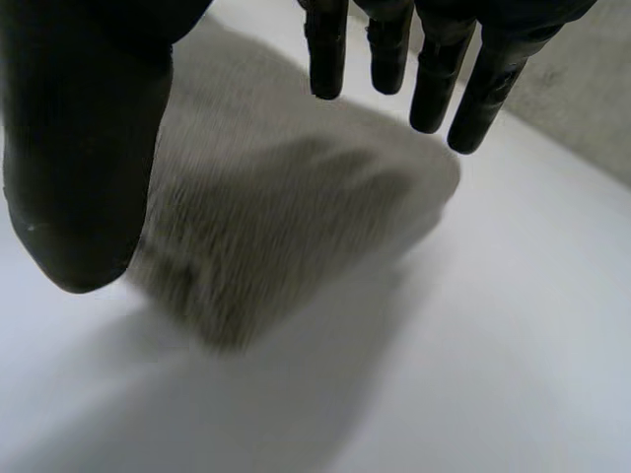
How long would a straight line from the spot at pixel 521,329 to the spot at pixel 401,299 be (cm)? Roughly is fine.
11
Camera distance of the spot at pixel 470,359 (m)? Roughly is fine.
0.30
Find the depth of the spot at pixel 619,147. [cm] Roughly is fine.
57
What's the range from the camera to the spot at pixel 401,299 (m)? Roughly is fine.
0.32
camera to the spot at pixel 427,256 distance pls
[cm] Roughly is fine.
35
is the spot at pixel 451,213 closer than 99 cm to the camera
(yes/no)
yes
